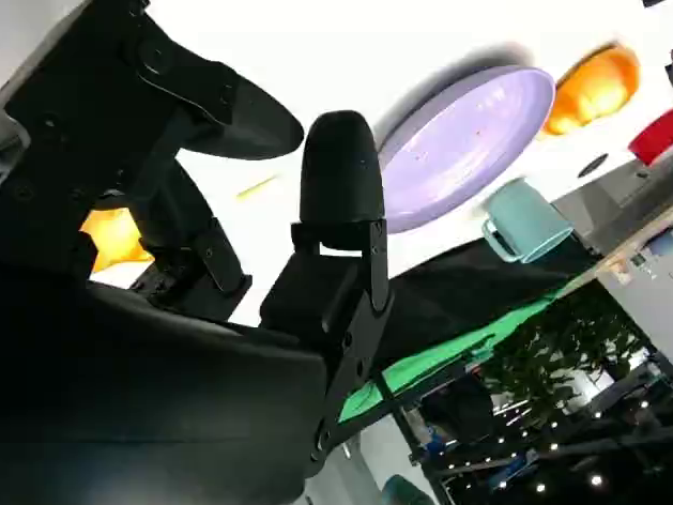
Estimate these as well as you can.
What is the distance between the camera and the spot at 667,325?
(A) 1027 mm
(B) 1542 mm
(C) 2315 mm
C
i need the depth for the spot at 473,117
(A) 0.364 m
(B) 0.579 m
A
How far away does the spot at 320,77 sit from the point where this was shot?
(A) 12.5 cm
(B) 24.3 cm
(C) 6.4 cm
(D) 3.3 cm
B
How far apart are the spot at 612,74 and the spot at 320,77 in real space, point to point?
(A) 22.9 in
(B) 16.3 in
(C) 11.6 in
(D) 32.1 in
C
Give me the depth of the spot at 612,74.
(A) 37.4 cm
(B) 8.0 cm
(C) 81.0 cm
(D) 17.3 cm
A
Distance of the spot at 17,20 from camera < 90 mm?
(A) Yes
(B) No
B
